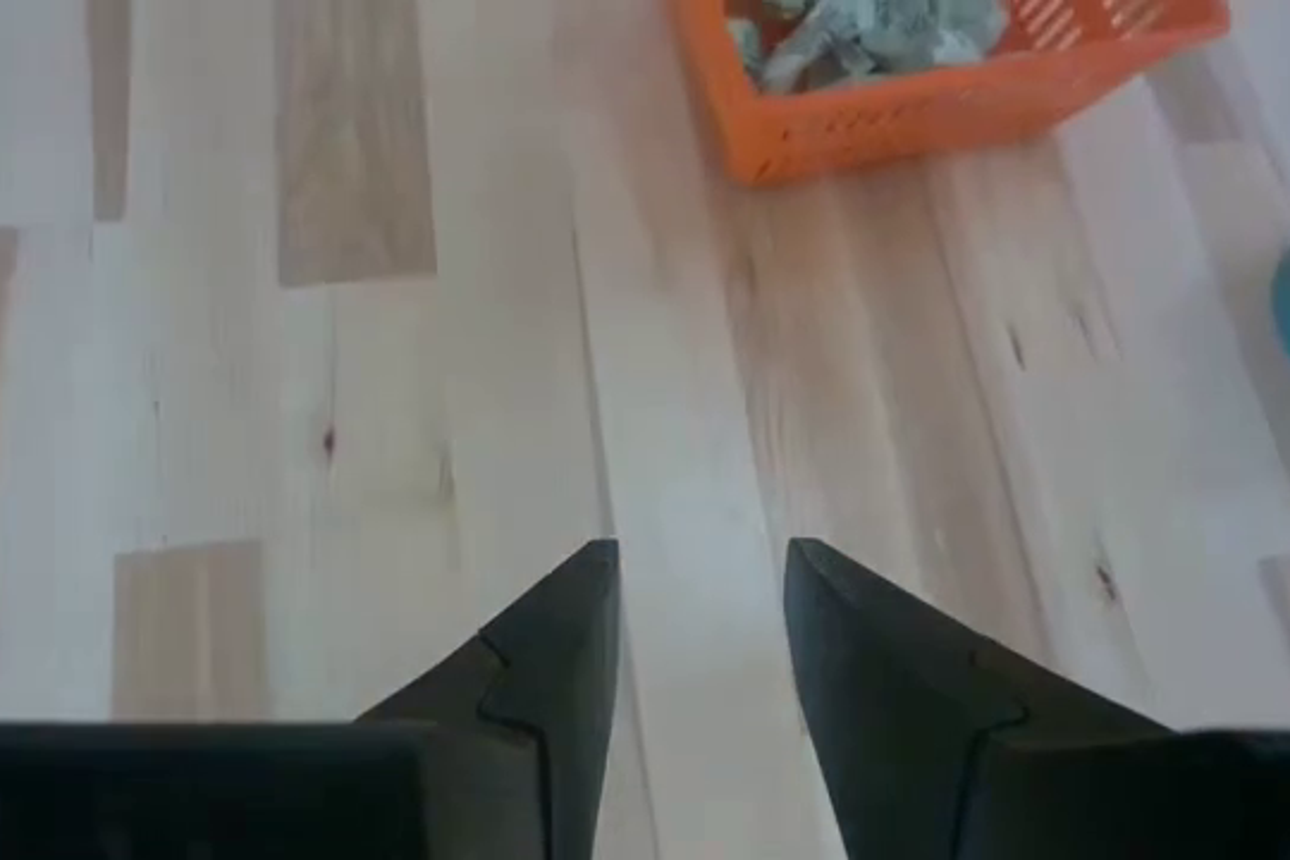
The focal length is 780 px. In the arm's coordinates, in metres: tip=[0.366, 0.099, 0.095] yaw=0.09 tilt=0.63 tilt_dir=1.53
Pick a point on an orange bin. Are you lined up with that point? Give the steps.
Orange bin: at (940, 103)
Spot straight below the gripper: (635, 607)
Offset right in the image ≈ 0.086 m
Offset up in the image ≈ 0.143 m
Image right, in the arm's axes = (cos(yaw), sin(yaw)) = (cos(0.09), sin(0.09)) = (0.996, 0.090)
Image up, in the arm's axes = (-sin(yaw), cos(yaw)) = (-0.090, 0.996)
Move = offset right · image right + offset up · image up = 0.086 · (0.996, 0.090) + 0.143 · (-0.090, 0.996) = (0.073, 0.150) m
New position = tip + move = (0.366, 0.099) + (0.073, 0.150) = (0.439, 0.249) m
Distance to move = √(0.073² + 0.150²) = 0.167 m
Lined up (within 0.02 m)? 0.167 ≥ 0.02, so no
